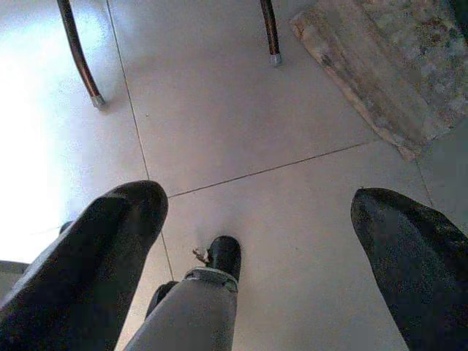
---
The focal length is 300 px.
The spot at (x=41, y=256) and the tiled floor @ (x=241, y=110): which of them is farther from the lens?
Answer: the tiled floor @ (x=241, y=110)
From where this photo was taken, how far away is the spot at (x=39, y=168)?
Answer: 0.644 m
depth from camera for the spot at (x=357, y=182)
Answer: 0.655 m
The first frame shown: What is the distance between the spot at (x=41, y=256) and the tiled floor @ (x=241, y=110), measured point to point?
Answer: 0.615 m
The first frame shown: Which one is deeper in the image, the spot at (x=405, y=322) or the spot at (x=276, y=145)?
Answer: the spot at (x=276, y=145)
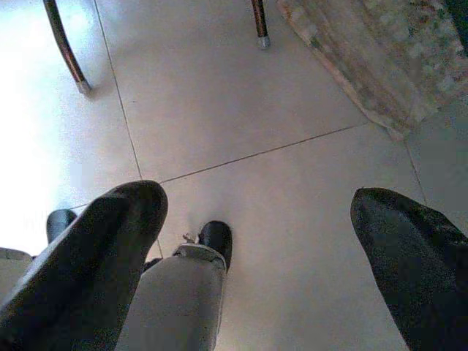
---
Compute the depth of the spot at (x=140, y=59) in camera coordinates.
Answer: 0.645 m
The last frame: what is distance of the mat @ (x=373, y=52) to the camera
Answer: 0.668 m
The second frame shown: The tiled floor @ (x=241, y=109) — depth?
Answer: 0.647 m
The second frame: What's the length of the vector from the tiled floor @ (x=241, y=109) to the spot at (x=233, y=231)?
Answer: 0.265 m
